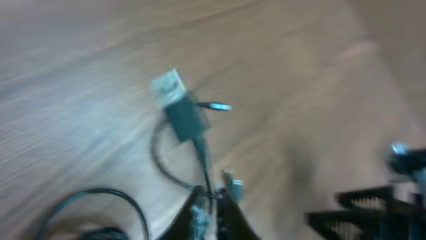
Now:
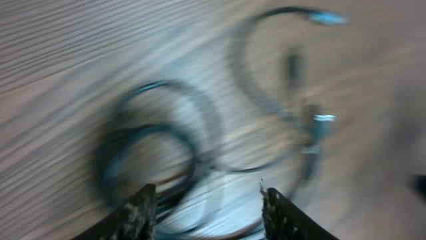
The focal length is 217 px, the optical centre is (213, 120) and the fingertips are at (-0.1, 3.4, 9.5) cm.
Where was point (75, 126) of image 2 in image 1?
out of view
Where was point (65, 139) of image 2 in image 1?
out of view
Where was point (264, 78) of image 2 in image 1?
[176, 164]
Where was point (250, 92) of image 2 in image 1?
[172, 176]
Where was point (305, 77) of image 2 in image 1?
[215, 152]
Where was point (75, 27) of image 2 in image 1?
out of view
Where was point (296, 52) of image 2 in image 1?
[204, 135]
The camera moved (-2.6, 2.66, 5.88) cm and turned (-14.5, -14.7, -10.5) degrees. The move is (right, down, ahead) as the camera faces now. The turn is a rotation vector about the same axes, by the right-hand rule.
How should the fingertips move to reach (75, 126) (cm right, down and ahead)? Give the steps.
In image 1: out of view, so can't triangulate
Estimated depth ≈ 20.1 cm
Right of the camera = (x - centre x) × depth / focal length = (75 - 213) × 20.1 / 217 = -12.8 cm
Down from the camera = (y - centre y) × depth / focal length = (126 - 120) × 20.1 / 217 = 0.6 cm
From the fingertips = (right, down, depth) - fingertips = (-12.8, 0.6, 20.1) - (-0.1, 3.4, 9.5) = (-12.7, -2.8, 10.6) cm
Between the fingers? no
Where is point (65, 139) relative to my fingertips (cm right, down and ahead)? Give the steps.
In image 1: out of view, so can't triangulate
Estimated depth ≈ 20.0 cm
Right of the camera ≈ -13.8 cm
Down from the camera ≈ 1.8 cm
From the fingertips = (right, down, depth) - fingertips = (-13.8, 1.8, 20.0) - (-0.1, 3.4, 9.5) = (-13.7, -1.6, 10.5) cm
Between the fingers? no
